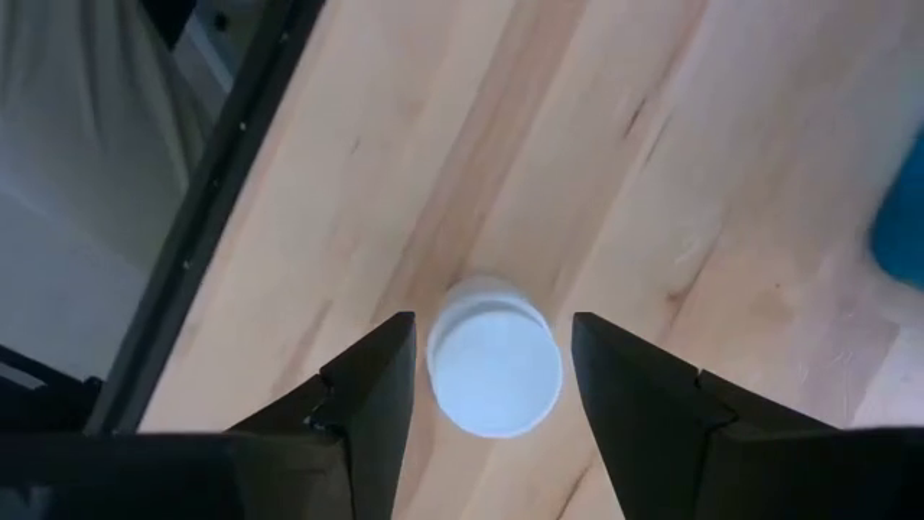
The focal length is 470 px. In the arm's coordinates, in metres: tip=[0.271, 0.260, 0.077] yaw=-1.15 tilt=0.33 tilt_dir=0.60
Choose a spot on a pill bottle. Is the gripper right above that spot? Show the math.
Pill bottle: at (494, 358)
Where the gripper would land: (501, 325)
Error right in the picture: about -0.002 m
Error up in the picture: about -0.009 m
Picture right, in the arm's axes = (cos(yaw), sin(yaw)) = (cos(-1.15), sin(-1.15)) = (0.408, -0.913)
Picture up, in the arm's axes = (-sin(yaw), cos(yaw)) = (0.913, 0.408)
Move = error right * picture right + error up * picture up = -0.002 * (0.408, -0.913) + (-0.009) * (0.913, 0.408) = (-0.009, -0.002) m
New position = tip + move = (0.271, 0.260) + (-0.009, -0.002) = (0.262, 0.258) m
Distance to move = sqrt((-0.009)^2 + (-0.002)^2) = 0.009 m
Lined up (within 0.02 m)? 0.009 < 0.02, so yes
